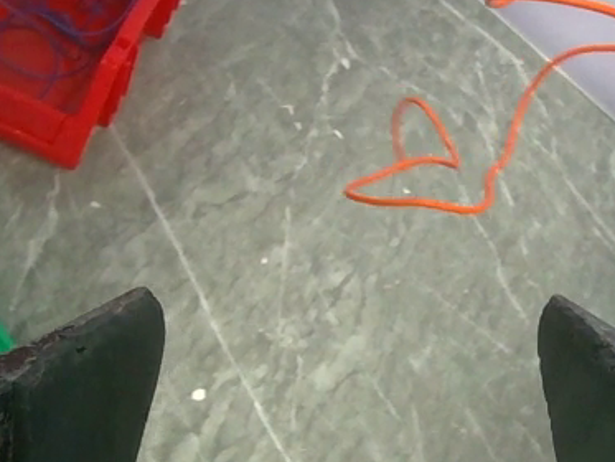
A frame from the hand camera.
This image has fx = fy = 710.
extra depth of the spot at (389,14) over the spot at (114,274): 20.5 cm.
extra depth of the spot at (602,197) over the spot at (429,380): 15.3 cm.
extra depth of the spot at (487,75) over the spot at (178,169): 16.5 cm.
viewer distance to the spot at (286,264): 47.0 cm.
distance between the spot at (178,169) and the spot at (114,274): 8.7 cm.
